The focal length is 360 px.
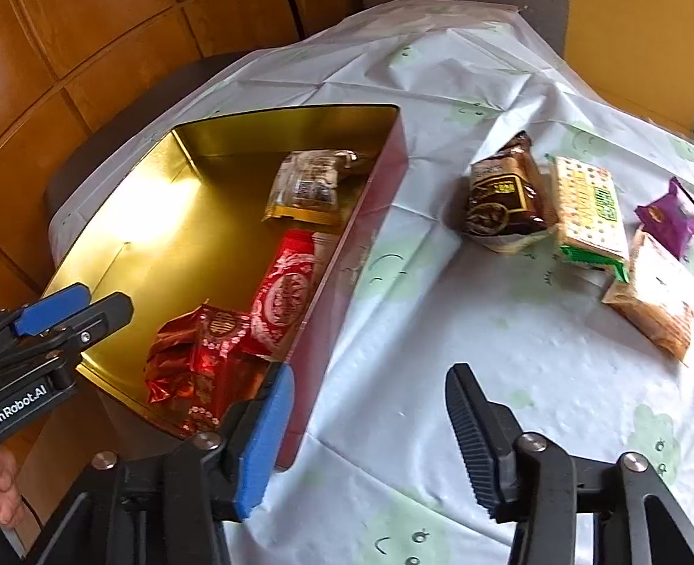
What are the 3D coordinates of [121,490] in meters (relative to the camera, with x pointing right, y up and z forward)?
(-0.051, -0.046, 0.060)

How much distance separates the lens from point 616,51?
531 mm

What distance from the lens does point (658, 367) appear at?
157mm

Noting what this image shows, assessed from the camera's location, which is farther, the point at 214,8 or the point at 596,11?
the point at 214,8

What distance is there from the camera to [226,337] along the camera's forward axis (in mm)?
194

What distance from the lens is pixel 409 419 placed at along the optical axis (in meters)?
0.181

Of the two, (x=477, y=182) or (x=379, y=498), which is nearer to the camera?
(x=379, y=498)

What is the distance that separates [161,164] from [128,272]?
0.135 m

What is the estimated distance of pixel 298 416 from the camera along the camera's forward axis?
0.175 metres

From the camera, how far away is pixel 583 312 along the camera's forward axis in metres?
0.189

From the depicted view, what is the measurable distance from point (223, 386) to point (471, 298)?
0.155 metres

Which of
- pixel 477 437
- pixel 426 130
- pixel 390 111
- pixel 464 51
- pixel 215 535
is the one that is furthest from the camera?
pixel 464 51

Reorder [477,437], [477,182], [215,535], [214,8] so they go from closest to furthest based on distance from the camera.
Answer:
[215,535] < [477,437] < [477,182] < [214,8]

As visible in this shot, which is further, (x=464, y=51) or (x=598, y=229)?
(x=464, y=51)

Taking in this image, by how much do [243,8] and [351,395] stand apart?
45.24 inches

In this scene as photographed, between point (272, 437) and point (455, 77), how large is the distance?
16.89 inches

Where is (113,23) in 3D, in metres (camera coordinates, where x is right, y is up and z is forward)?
(-0.595, 0.631, 0.583)

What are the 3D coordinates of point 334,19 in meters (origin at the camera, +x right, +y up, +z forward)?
(-0.061, 0.993, 1.116)

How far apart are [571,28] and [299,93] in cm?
69.6

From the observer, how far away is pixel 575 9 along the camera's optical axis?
0.530m

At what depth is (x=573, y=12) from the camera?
0.539 meters

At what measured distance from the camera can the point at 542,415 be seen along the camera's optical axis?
0.164 m

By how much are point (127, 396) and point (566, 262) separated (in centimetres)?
32.8
